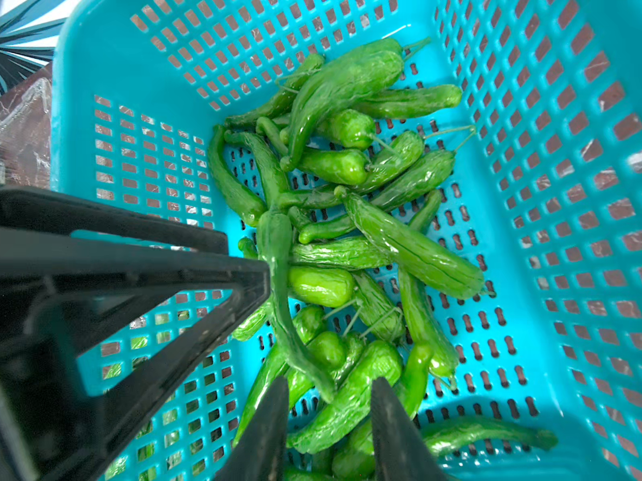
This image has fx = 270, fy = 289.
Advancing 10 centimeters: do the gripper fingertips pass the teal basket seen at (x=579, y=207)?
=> Yes.
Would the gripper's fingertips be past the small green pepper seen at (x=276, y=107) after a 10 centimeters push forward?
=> No.
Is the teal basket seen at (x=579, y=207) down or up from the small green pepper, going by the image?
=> Down.
